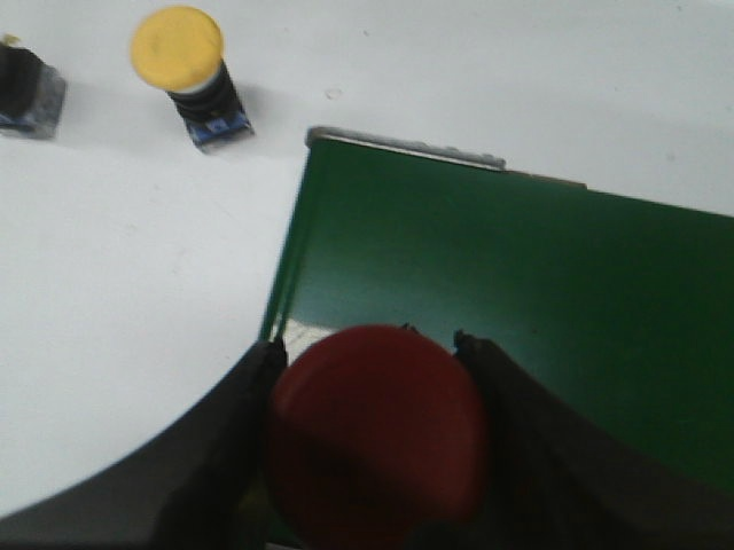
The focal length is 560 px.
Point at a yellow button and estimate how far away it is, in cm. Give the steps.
Location: (177, 48)
Endpoints: (132, 63), (220, 33)
Span in pixels = sqrt((220 - 132)**2 + (63 - 33)**2) = 93 px
Actual span ~ 3.7 cm
Distance from the camera = focal length * actual span / span in pixels = 560 * 3.7 / 93 = 22.3 cm
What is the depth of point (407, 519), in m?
0.091
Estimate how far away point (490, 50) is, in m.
0.308
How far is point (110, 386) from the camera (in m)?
0.272
